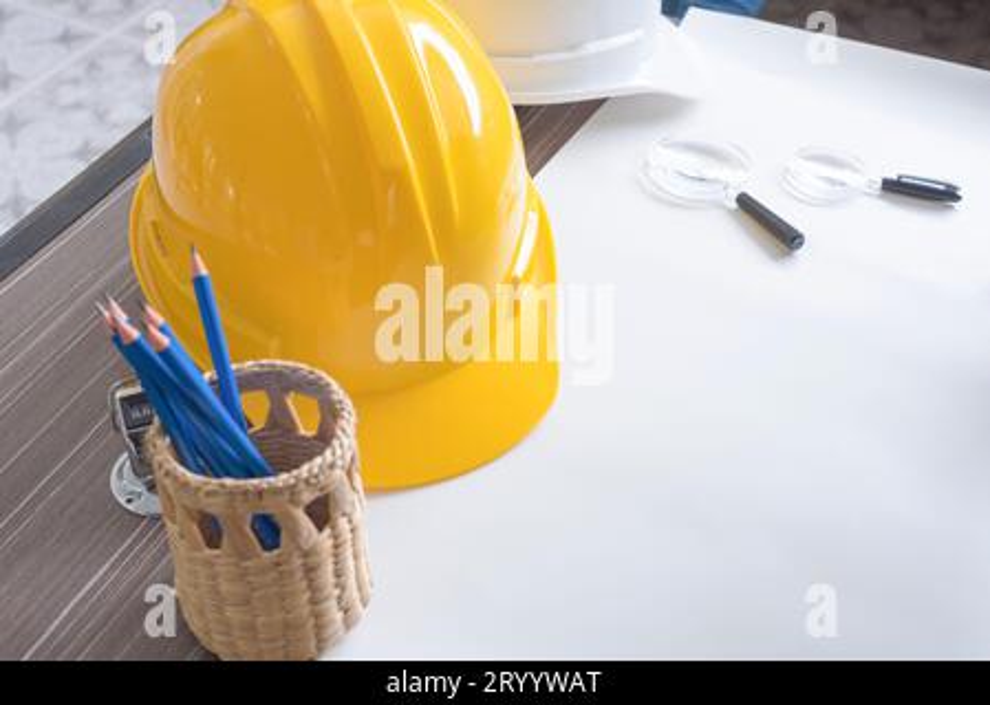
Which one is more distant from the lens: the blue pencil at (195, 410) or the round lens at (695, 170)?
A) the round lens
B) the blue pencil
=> A
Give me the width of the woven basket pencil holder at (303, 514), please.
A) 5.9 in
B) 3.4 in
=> B
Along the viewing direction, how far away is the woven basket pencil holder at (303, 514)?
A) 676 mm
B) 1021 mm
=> A
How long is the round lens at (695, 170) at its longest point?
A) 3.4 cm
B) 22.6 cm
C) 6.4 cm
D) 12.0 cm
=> C
